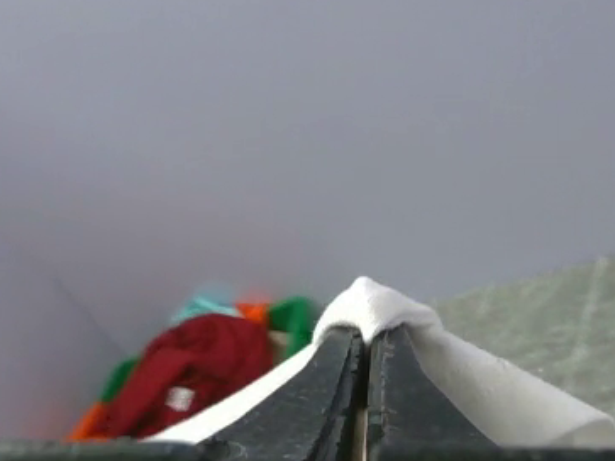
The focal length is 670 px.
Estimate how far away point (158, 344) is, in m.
0.921
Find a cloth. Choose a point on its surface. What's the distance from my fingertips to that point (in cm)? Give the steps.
Where the fingertips would meet: pixel (371, 329), depth ≈ 14.9 cm
Cloth: pixel (202, 360), depth ≈ 86.4 cm
Forward = object depth - fingertip depth = 86.4 - 14.9 = 71.5 cm
Right of the fingertips ≈ -24.5 cm
Down from the fingertips ≈ 13.0 cm
Straight-line distance = √(forward² + right² + down²) = √(71.5² + (-24.5)² + 13.0²) = 76.7 cm
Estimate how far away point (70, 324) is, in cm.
109.6
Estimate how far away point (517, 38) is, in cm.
69.8
